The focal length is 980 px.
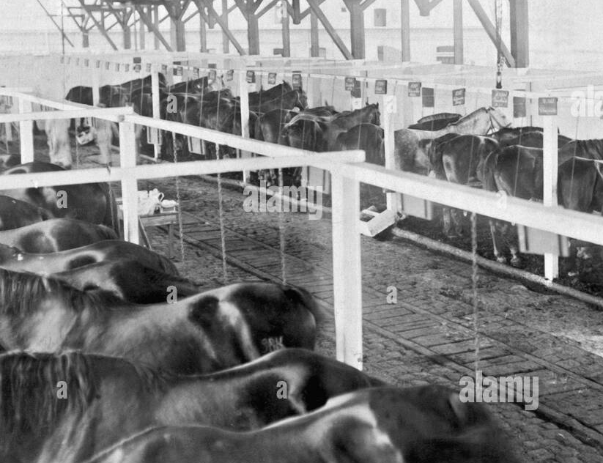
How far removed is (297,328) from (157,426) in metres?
1.04

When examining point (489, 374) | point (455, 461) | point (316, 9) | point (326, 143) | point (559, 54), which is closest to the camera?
point (455, 461)

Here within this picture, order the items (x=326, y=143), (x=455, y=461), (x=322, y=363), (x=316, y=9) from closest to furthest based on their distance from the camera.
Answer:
(x=455, y=461) → (x=322, y=363) → (x=326, y=143) → (x=316, y=9)

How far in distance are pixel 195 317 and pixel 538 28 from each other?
112 feet

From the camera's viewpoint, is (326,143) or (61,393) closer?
(61,393)

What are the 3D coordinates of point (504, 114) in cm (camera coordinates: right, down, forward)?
(286, -165, 1386)

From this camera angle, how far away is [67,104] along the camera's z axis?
6770 millimetres

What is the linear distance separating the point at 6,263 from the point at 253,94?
1535 cm

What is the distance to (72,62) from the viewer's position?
75.4 feet

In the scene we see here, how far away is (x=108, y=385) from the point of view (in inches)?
102

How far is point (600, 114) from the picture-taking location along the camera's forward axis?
409 inches

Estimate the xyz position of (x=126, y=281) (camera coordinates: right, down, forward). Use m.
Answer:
(-0.67, 0.19, 3.75)

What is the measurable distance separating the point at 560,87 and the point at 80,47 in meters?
30.5

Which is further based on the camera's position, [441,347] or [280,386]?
[441,347]

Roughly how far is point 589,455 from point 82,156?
47.6ft

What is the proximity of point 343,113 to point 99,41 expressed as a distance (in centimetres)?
2717

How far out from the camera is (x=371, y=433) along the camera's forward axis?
7.18ft

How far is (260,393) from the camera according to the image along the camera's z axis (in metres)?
2.61

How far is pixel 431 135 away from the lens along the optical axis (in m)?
13.1

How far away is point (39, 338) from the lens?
10.5 feet

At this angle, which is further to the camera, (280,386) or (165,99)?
(165,99)

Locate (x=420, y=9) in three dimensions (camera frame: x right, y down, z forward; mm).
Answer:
(1942, -3640, 16067)

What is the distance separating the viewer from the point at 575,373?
6.65 meters
